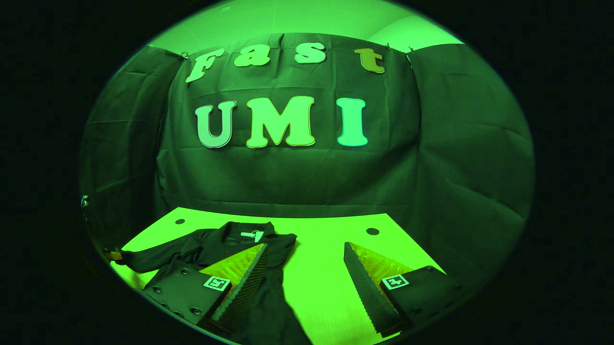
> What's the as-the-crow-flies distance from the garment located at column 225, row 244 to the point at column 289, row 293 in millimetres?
282 millimeters
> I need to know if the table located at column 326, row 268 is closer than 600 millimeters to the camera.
Yes
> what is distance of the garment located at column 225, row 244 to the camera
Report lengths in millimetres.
445 millimeters
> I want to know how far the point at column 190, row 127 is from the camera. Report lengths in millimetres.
732 millimeters
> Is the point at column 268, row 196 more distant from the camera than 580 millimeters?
Yes
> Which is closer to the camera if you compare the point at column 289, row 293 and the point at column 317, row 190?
The point at column 289, row 293
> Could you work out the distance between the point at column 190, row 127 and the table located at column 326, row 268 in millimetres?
1087 millimeters
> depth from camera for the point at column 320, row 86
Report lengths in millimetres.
699 millimeters
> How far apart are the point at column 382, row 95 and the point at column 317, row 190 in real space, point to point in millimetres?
749 millimeters
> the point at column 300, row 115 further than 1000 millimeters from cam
No
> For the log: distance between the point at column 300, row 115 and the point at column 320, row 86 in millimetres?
241 millimeters
